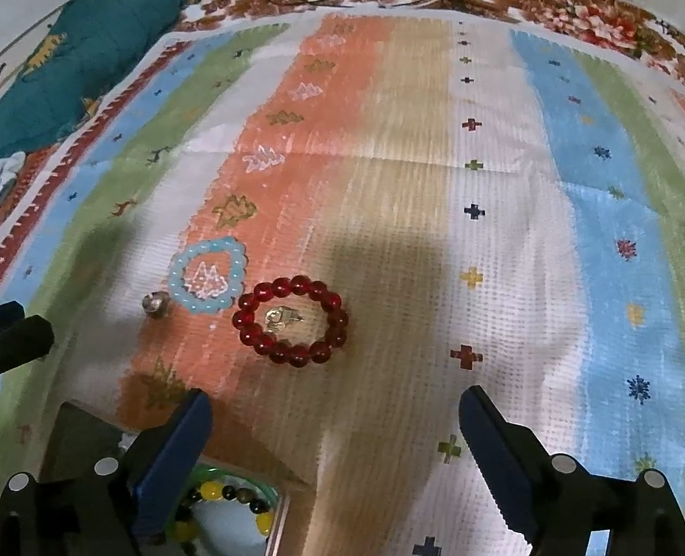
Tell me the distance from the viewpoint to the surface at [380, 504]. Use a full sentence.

The surface at [380, 504] sits 0.161 metres from the camera.

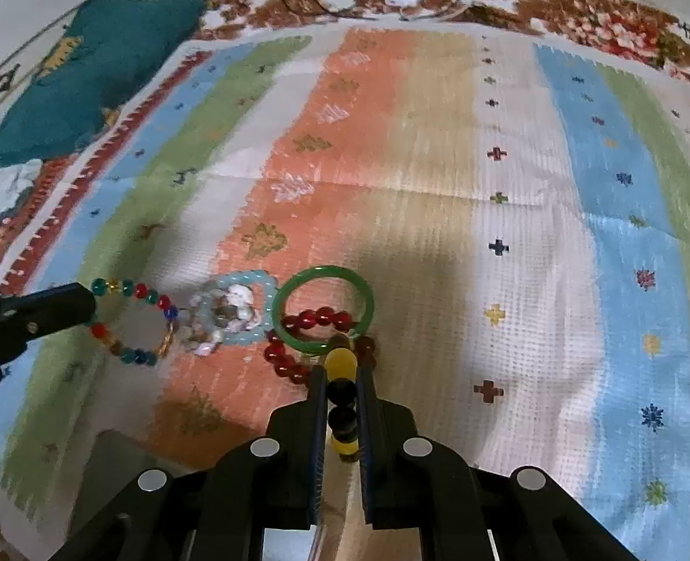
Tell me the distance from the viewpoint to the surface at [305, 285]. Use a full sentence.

The surface at [305, 285] sits 0.280 metres from the camera.

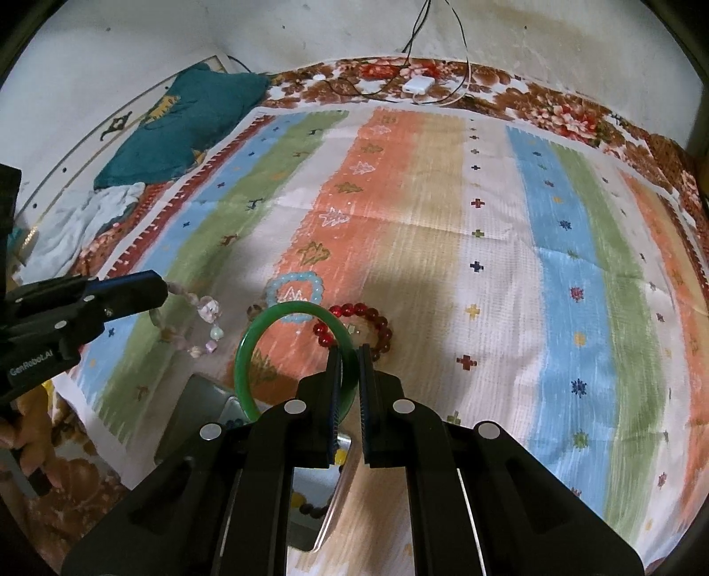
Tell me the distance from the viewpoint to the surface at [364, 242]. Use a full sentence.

The surface at [364, 242] sits 0.332 metres from the camera.

